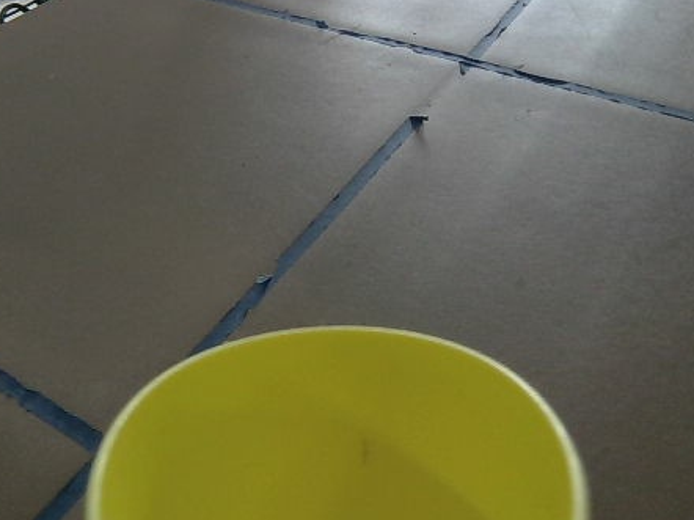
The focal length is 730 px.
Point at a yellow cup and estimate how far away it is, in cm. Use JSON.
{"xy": [314, 448], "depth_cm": 16.2}
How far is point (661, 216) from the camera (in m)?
0.422
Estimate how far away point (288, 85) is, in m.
0.561
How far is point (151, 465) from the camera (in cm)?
14.4
